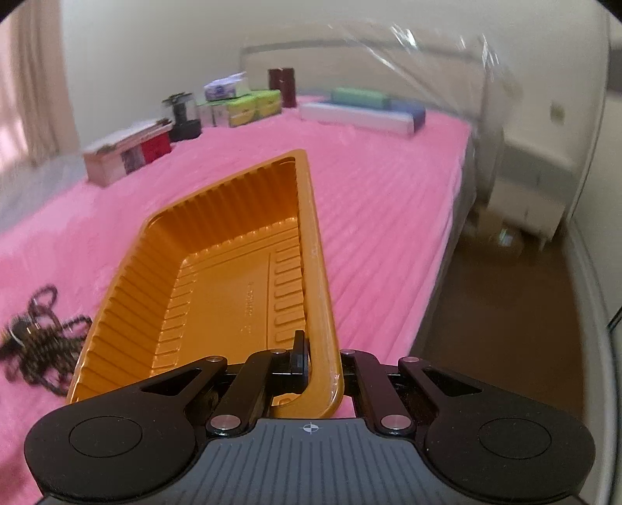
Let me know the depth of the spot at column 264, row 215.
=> I'd estimate 28.0 cm.
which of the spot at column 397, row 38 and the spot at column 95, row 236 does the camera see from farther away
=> The spot at column 397, row 38 lies farther out.
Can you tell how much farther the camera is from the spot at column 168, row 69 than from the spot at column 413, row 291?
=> 92.3 cm.
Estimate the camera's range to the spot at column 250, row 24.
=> The camera is 144.3 cm from the spot at column 250, row 24.
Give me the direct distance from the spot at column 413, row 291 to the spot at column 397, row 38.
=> Estimated: 153.1 cm.
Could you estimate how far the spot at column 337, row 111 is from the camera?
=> About 77.1 cm.
